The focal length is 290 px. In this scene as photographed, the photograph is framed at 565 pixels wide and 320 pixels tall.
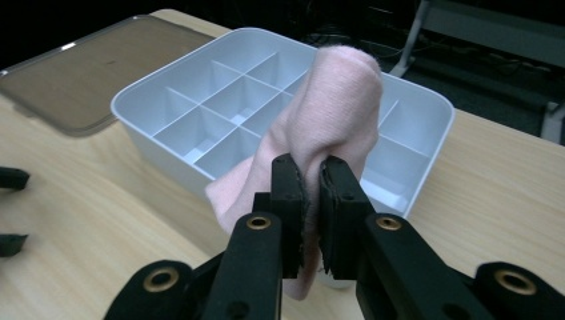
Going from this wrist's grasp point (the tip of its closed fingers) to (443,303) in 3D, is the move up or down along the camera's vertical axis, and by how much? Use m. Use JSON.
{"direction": "down", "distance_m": 0.016}

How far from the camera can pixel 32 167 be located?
1.125 feet

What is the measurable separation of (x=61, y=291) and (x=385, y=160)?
335 mm

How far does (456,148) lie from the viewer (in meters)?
0.380

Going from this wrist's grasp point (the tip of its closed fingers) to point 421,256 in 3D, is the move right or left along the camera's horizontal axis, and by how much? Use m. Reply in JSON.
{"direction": "right", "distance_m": 0.018}

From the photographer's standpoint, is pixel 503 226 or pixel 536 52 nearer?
pixel 503 226

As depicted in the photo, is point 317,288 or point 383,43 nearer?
point 317,288

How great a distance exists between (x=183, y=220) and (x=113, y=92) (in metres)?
0.262

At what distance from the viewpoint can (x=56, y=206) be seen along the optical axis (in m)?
0.309

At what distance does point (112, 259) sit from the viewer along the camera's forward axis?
272mm

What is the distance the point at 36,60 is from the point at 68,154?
0.257 meters

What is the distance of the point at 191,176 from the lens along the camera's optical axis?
0.884ft

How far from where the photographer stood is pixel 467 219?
0.312 metres

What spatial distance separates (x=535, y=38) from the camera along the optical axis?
40.67 inches

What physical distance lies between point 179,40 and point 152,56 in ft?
0.219

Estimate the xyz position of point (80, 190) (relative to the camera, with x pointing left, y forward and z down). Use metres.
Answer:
(0.226, 0.323, 0.034)

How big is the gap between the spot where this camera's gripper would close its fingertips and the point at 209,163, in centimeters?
20.4

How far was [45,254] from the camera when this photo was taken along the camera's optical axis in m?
0.275

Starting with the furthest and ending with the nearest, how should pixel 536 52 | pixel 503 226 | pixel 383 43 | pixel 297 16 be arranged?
pixel 383 43 → pixel 297 16 → pixel 536 52 → pixel 503 226

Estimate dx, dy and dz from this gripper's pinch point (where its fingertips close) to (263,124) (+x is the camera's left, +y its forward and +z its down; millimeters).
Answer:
(32, 239, -49)

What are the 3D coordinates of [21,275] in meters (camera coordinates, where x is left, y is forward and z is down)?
(0.236, 0.261, 0.105)

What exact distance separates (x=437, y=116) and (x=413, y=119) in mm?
30

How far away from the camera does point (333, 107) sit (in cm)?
8.5

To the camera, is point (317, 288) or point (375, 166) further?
point (375, 166)

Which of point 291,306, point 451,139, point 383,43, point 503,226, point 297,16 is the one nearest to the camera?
point 291,306

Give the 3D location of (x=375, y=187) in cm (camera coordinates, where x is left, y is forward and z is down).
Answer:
(-10.7, 33.2, 3.2)

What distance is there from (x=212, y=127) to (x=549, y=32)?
1288 mm
